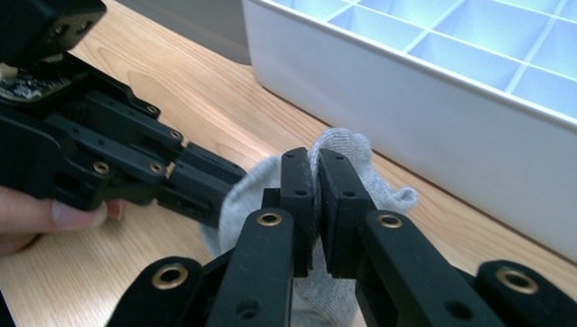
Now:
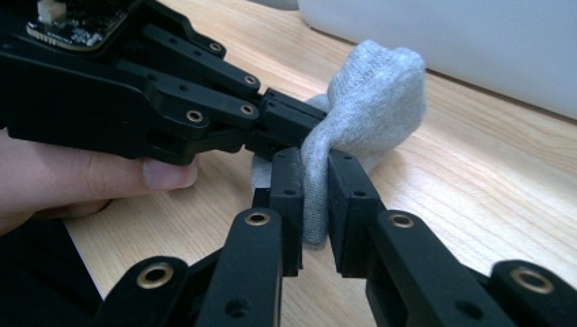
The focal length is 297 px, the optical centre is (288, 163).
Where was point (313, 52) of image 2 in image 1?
[262, 112]
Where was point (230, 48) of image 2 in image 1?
[185, 98]
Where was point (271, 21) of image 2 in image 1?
[227, 73]
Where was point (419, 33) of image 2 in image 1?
[350, 113]
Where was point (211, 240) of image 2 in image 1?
hidden
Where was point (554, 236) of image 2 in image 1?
hidden
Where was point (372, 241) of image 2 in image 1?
on the gripper
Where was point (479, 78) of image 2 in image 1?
[396, 156]
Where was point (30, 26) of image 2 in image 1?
out of view
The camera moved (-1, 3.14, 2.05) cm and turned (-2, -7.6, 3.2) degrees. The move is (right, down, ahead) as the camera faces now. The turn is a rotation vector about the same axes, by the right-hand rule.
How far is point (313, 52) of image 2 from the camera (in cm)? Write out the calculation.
Match in image 1: (262, 112)
Lens distortion: small
Without the rotation = (262, 112) rotated by (2, 7.6, -3.2) degrees = (298, 102)
Parallax in y = 102 - 52 = 50 px
Pixels from centre = 102 - 163 = -61 px
Depth = (focal length × move down - pixels from centre × move ahead) / parallax = (297 × 3.14 - (-61) × 2.05) / 50 = (932.58 - (-125.05)) / 50 = 1057.63 / 50 = 21.2 cm
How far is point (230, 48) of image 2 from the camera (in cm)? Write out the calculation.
Match in image 1: (185, 98)
Lens distortion: small
Without the rotation = (185, 98) rotated by (2, 7.6, -3.2) degrees = (223, 94)
Parallax in y = 94 - 48 = 46 px
Pixels from centre = 94 - 163 = -69 px
Depth = (focal length × move down - pixels from centre × move ahead) / parallax = (297 × 3.14 - (-69) × 2.05) / 46 = (932.58 - (-141.45)) / 46 = 1074.03 / 46 = 23.3 cm
